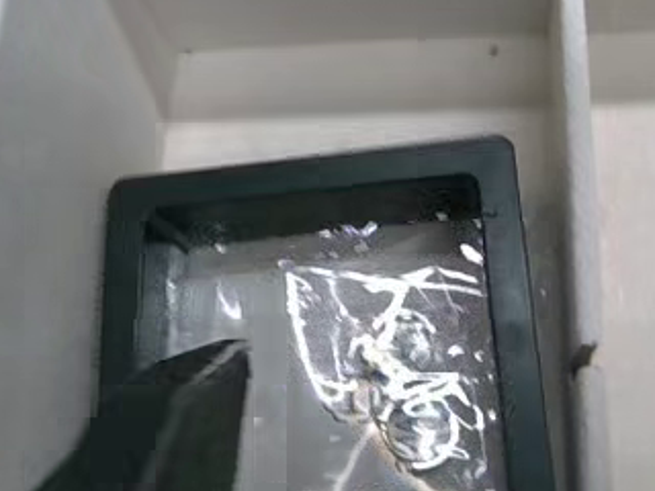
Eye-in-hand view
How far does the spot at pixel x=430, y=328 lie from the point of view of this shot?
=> 5.3 in
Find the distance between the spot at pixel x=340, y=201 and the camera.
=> 5.3 in
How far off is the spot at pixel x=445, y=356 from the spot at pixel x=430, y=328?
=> 0.2 in
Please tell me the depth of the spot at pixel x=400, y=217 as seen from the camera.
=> 5.4 in
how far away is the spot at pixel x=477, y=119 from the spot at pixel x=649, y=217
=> 1.4 in
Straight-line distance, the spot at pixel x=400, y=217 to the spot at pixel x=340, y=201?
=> 0.4 in
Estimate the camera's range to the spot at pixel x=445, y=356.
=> 5.2 in
